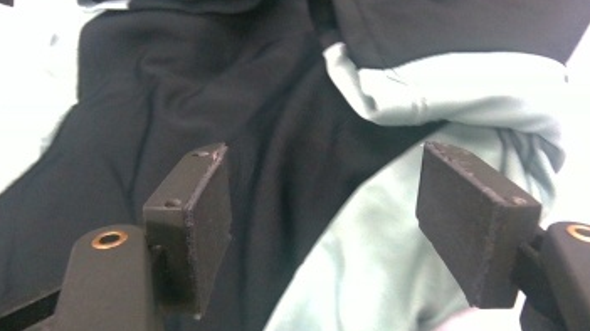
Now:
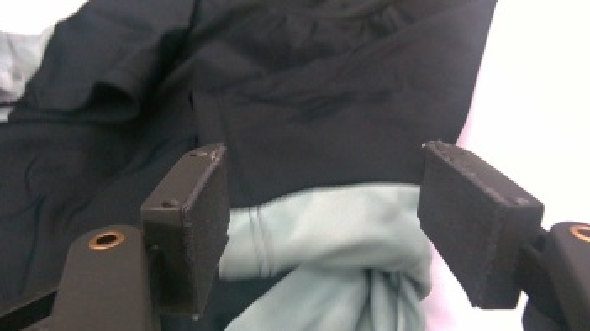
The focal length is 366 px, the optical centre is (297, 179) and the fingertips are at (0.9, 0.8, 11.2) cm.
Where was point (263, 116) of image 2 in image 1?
out of view
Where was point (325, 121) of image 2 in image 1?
[453, 2]
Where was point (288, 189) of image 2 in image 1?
[424, 52]
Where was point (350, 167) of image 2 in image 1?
[486, 38]
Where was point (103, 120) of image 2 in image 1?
[221, 10]
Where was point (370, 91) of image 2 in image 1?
out of view
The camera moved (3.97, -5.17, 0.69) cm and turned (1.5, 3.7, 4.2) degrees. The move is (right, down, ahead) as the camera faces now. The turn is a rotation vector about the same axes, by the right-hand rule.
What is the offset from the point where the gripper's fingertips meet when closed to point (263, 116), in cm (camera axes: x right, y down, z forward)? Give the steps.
Match in image 1: out of view, so can't triangulate
Estimated depth ≈ 15.6 cm
Right of the camera = (x − centre x) × depth / focal length = (263 − 297) × 15.6 / 366 = -1.4 cm
Down from the camera = (y − centre y) × depth / focal length = (116 − 179) × 15.6 / 366 = -2.7 cm
Offset = (right, down, depth) − fingertips = (-1.4, -2.7, 15.6) − (0.9, 0.8, 11.2) = (-2.3, -3.5, 4.4) cm
Between the fingers? no
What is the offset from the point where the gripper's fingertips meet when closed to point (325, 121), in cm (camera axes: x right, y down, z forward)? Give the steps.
Match in image 1: (453, 2)
Lens distortion: small
With the camera's turn undone = (453, 2) rotated by (-1.5, -3.7, -4.2) degrees = (412, 8)
Shift in y = 8 − 121 = -113 px
Pixels from centre = 8 − 179 = -171 px
Depth = (focal length × move down − pixels from centre × move ahead) / shift = (366 × (-5.17) − (-171) × 0.69) / (-113) = (-1892.22 − (-117.99)) / (-113) = -1774.23 / (-113) = 15.7 cm
Right of the camera = (x − centre x) × depth / focal length = (325 − 297) × 15.7 / 366 = 1.2 cm
Down from the camera = (y − centre y) × depth / focal length = (121 − 179) × 15.7 / 366 = -2.5 cm
Offset = (right, down, depth) − fingertips = (1.2, -2.5, 15.7) − (0.9, 0.8, 11.2) = (0.3, -3.3, 4.5) cm
Between the fingers? no
